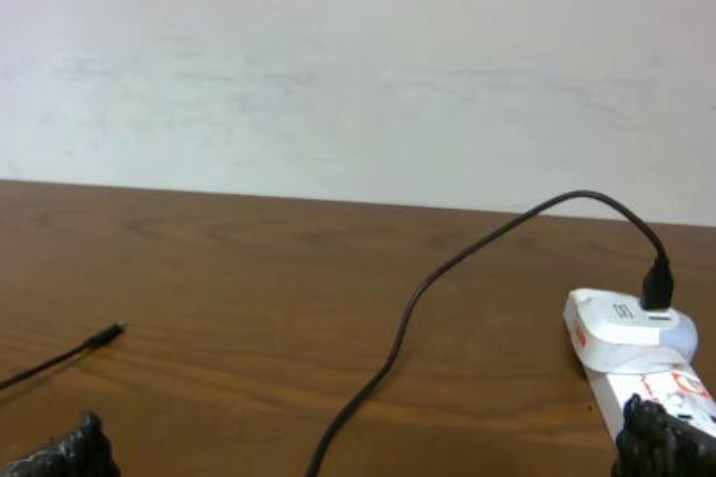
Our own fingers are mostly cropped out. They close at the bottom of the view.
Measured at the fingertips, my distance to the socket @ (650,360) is 28.7 centimetres.
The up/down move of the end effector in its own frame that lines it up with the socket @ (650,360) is 10.5 centimetres down.
